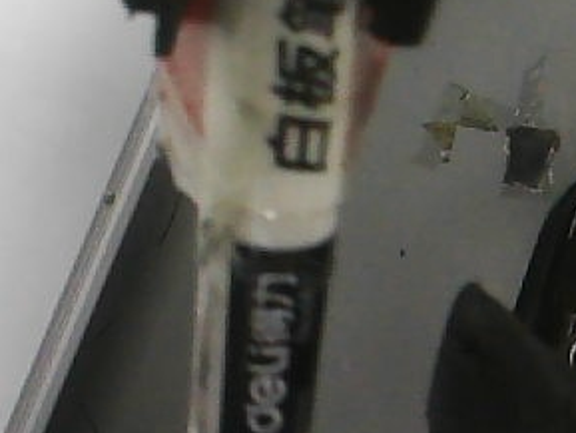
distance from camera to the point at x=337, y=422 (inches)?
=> 43.0in
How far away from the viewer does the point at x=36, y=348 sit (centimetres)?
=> 40.8cm
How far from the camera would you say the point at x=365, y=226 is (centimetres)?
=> 112.4cm
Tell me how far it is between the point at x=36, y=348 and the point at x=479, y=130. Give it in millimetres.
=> 801mm
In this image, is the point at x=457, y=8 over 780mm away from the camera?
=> Yes
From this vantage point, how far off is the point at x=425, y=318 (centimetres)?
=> 109.8cm
